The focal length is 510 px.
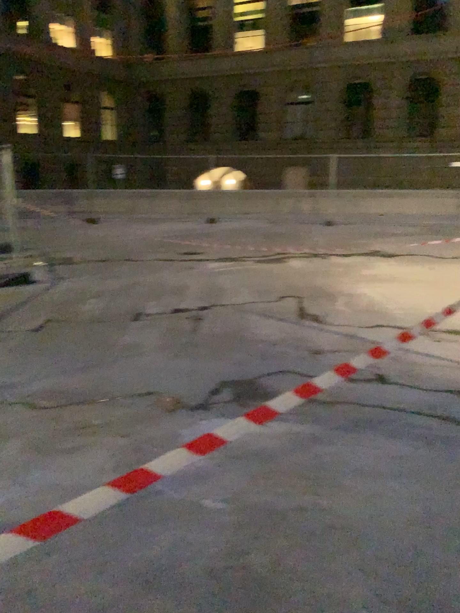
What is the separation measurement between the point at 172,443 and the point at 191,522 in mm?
737

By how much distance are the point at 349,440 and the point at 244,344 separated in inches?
72.2

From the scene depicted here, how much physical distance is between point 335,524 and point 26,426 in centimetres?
205

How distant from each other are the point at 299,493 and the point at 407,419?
110 cm

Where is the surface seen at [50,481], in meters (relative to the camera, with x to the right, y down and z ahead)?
(-0.95, 0.97, 2.70)

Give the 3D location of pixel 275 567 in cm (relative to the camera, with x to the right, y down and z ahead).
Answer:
(19, 110, 209)

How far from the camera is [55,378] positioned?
4062 mm

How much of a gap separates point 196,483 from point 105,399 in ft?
4.05

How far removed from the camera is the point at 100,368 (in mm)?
4250

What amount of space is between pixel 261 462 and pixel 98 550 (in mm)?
1002

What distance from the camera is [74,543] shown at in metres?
2.27

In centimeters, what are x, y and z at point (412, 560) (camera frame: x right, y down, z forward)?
(76, 108, 212)

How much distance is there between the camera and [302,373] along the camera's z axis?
4.15 meters

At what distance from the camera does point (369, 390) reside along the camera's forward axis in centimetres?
369

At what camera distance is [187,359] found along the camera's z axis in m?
4.42

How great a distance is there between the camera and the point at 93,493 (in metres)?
1.04

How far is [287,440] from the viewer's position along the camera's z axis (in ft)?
10.1

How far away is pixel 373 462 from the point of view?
2.84m
